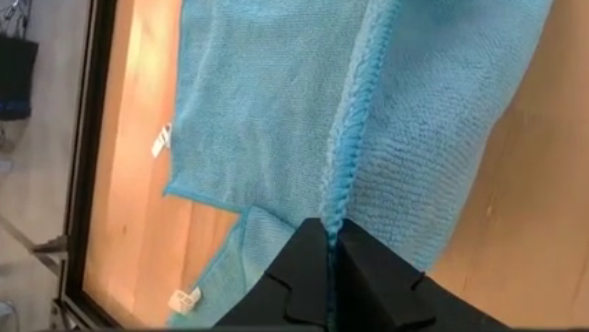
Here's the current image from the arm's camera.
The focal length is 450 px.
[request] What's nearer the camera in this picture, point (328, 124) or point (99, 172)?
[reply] point (328, 124)
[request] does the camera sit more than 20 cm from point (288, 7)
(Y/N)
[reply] Y
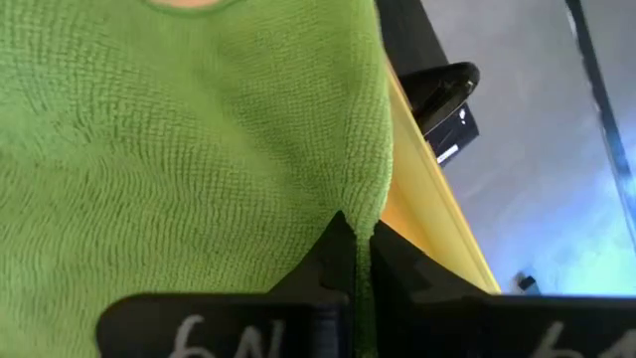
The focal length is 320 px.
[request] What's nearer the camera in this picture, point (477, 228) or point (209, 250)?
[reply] point (209, 250)
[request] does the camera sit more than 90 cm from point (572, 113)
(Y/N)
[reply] Y
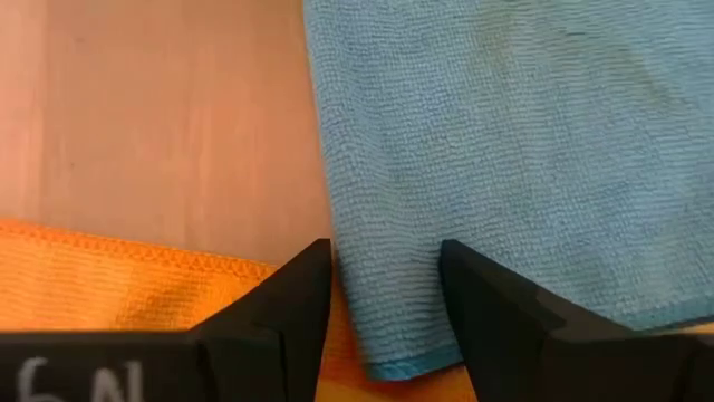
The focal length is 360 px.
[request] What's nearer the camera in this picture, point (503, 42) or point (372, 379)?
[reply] point (372, 379)
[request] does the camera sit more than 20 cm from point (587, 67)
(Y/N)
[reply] N
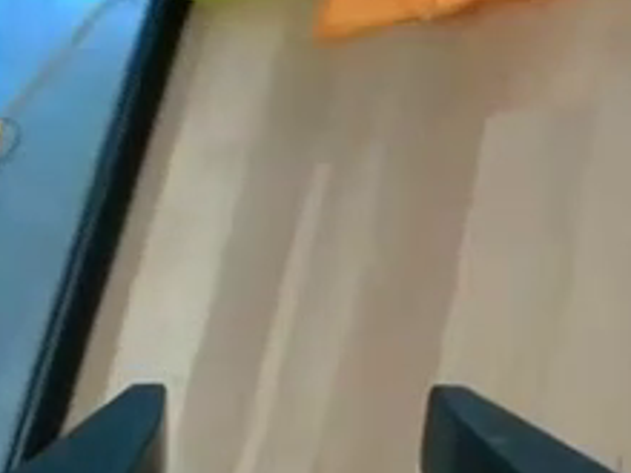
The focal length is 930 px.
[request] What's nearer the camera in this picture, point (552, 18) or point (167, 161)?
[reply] point (552, 18)
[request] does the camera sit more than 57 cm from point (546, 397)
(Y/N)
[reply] N
